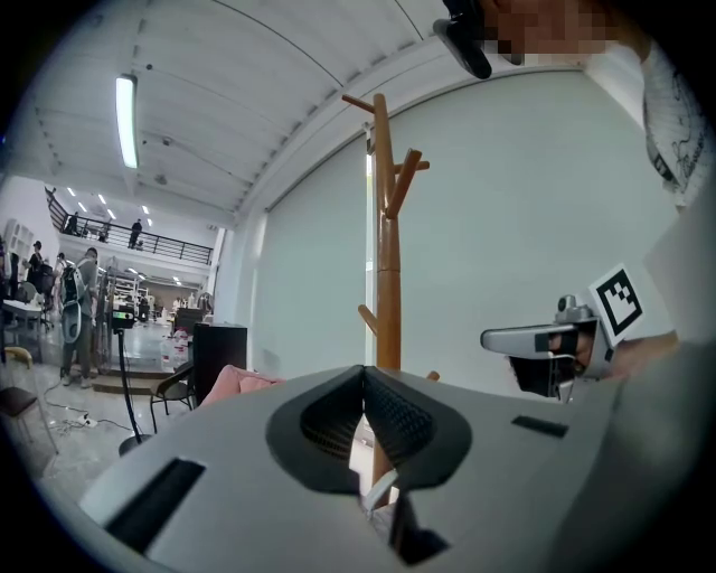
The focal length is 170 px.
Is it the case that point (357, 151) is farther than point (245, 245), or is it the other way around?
point (245, 245)

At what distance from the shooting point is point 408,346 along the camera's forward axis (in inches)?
26.31

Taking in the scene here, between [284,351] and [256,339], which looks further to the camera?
[256,339]

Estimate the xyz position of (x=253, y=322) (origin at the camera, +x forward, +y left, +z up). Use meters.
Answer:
(1.788, 1.251, -0.451)

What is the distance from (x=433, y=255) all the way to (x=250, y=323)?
2097 millimetres

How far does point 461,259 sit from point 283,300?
52.07 inches

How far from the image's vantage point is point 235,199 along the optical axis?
2.179m

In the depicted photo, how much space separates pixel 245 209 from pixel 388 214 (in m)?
2.919

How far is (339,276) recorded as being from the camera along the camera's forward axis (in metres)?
0.987

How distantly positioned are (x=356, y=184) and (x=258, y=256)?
163.2 centimetres

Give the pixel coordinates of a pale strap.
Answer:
(379, 494)

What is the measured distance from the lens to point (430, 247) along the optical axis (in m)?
0.681

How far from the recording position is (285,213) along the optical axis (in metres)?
1.680

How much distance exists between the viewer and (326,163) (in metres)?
1.363

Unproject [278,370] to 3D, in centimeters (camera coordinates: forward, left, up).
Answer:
(128.5, 69.9, -74.5)

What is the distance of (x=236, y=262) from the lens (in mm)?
1962

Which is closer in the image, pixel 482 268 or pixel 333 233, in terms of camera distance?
pixel 482 268

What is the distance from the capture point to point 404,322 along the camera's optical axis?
69.8cm
